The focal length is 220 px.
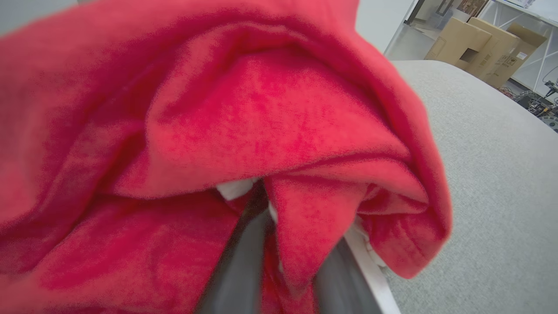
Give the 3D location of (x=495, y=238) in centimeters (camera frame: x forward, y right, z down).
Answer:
(19.2, 20.5, 7.8)

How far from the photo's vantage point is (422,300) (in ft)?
0.457

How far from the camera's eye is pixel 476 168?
0.266 m

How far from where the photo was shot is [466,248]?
17.7 centimetres

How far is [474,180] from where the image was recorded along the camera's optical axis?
0.248 m

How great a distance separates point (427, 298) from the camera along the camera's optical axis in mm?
142

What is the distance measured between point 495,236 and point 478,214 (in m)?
0.023

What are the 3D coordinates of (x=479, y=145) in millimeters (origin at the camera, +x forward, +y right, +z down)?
(303, 295, -15)

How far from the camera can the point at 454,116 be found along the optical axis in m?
0.342

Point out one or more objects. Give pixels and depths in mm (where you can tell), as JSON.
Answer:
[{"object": "seat", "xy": [493, 174], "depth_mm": 265}, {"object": "clothing", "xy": [261, 109]}]

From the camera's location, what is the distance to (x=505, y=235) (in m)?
0.198

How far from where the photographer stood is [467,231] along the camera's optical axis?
19.1 centimetres
